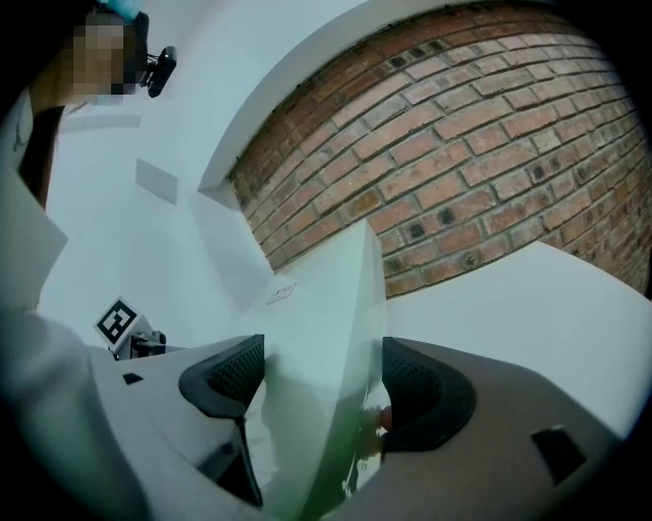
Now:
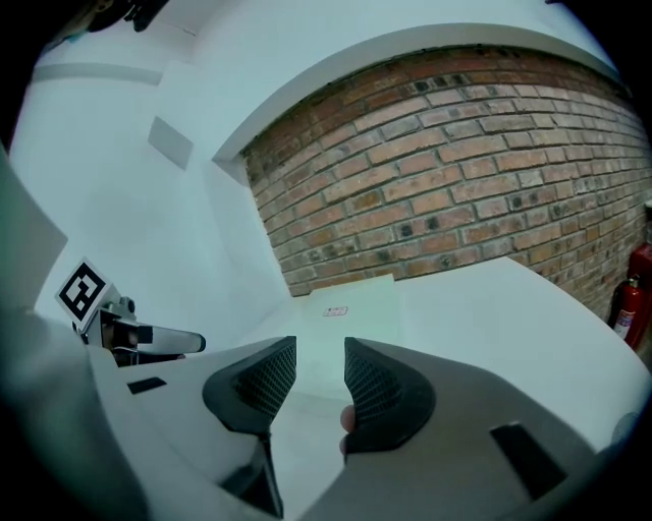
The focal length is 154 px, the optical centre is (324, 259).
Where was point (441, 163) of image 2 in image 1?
[442, 141]
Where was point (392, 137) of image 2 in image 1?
[378, 125]
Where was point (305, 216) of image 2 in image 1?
[299, 232]
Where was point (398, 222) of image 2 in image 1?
[405, 222]
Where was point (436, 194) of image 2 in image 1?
[444, 180]
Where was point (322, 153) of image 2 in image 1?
[305, 160]
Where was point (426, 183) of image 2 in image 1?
[430, 169]
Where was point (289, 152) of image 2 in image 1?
[272, 167]
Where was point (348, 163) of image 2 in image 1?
[335, 165]
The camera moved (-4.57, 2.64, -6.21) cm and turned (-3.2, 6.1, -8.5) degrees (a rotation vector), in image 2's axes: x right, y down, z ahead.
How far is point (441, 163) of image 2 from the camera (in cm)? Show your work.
Match in image 1: (442, 141)
Lens distortion: too large to triangulate
Depth: about 31.4 cm
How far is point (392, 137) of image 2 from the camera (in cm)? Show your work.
Match in image 1: (378, 125)
Lens distortion: too large to triangulate
Depth: about 34.7 cm
